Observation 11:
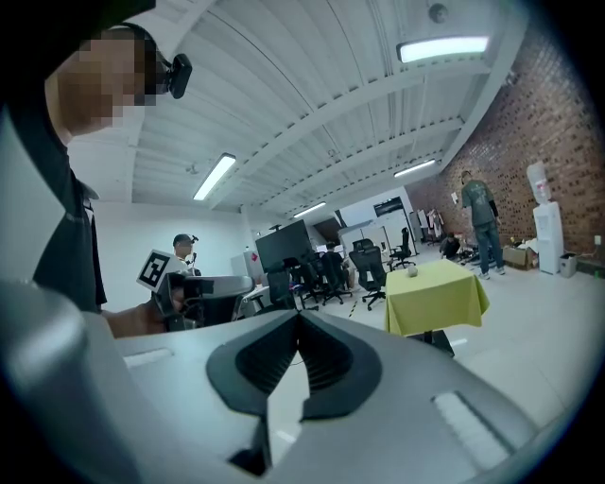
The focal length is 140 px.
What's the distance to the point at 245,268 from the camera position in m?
2.73 metres.
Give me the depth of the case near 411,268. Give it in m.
1.01 metres.
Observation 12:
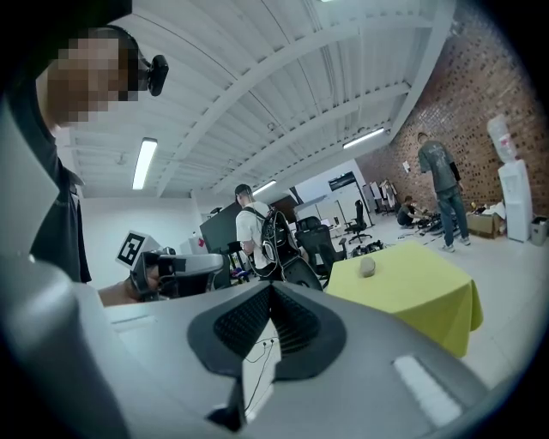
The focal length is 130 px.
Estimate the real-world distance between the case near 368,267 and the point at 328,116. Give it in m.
2.68 metres.
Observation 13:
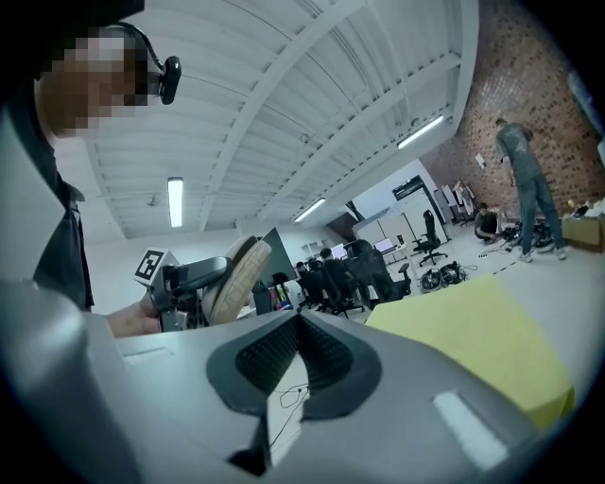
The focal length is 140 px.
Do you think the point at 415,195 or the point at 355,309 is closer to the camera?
The point at 355,309.
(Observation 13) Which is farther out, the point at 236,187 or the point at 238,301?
The point at 236,187.
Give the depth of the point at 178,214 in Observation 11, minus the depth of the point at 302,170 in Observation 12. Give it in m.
-1.84 metres.
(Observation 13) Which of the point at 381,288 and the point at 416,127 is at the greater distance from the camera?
The point at 416,127.
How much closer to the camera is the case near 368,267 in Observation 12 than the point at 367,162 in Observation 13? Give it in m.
2.67 metres.
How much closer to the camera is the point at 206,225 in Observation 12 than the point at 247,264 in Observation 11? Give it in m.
0.53 metres.
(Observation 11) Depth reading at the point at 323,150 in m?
2.42 metres.
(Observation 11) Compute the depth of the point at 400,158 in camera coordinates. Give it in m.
3.09 metres.
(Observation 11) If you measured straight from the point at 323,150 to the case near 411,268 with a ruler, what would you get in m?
2.42 metres.
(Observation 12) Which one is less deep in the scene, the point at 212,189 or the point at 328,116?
The point at 328,116.
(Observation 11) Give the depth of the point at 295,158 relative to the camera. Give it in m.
2.50 metres.
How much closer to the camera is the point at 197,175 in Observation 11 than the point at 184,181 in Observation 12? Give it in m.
0.65 metres.
